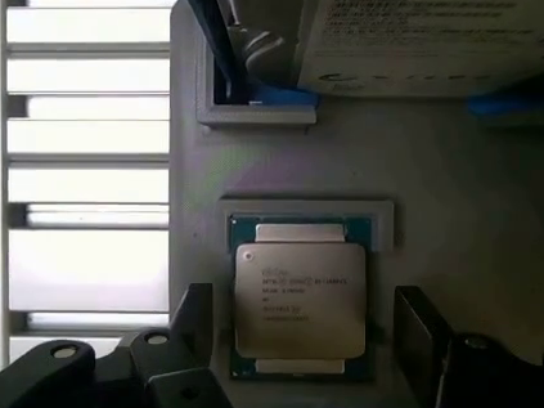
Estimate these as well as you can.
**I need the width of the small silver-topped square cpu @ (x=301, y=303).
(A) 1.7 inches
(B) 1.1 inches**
(A)

